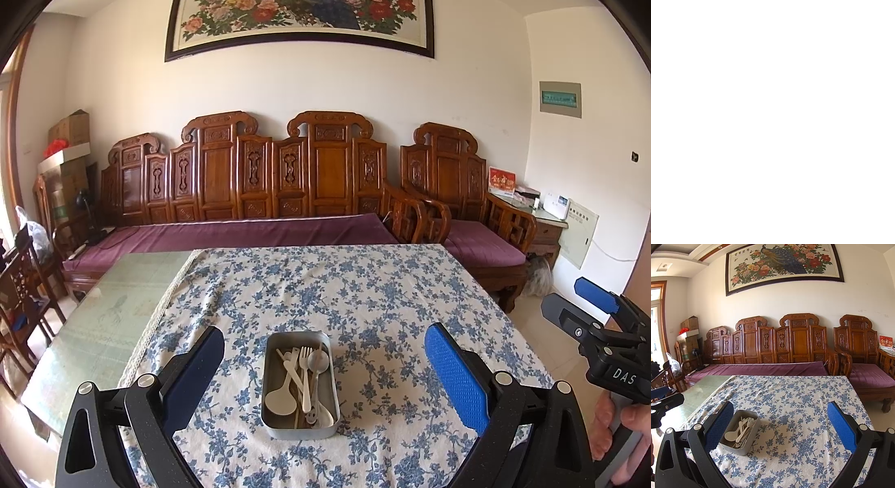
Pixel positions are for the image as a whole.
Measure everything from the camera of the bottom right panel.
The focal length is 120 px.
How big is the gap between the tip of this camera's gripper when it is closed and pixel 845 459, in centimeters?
38.3

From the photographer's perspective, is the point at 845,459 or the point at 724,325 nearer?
the point at 845,459

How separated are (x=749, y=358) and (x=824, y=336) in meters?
1.091

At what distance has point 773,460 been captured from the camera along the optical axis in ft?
0.996

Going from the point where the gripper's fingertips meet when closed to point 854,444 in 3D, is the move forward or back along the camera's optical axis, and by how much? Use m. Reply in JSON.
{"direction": "back", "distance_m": 0.079}

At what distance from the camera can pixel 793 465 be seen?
27.5cm

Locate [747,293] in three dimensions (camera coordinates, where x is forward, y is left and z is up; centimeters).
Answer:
(149.1, 40.4, 110.6)

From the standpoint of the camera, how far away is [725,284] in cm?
148.6

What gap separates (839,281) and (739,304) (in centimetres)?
152.0

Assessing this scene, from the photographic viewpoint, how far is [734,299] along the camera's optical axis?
1569mm

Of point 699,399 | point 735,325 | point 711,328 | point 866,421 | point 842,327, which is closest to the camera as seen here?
point 866,421

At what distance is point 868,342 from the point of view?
114.7 centimetres

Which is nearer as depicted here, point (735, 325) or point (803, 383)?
point (803, 383)

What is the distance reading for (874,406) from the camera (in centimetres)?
78.3

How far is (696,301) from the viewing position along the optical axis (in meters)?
1.753

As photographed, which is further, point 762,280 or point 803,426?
point 762,280

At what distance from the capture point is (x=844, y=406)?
490 millimetres

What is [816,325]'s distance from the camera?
4.441 ft

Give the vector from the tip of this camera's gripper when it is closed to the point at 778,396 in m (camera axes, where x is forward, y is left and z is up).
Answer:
(0.551, -0.023, -0.140)

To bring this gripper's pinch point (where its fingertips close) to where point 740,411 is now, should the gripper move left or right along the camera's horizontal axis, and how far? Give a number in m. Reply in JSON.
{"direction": "left", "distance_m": 0.169}

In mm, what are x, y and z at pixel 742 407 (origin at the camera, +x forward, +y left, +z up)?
(610, 179, -233)

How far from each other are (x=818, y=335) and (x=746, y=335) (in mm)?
1018

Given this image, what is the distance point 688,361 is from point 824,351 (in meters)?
2.130

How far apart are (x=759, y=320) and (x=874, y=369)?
166.2 centimetres

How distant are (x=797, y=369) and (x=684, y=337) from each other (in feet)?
6.536

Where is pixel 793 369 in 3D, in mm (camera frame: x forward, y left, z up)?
(1301, -235, -35)

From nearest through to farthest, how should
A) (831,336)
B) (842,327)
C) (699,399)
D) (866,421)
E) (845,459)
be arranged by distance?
1. (845,459)
2. (866,421)
3. (699,399)
4. (842,327)
5. (831,336)
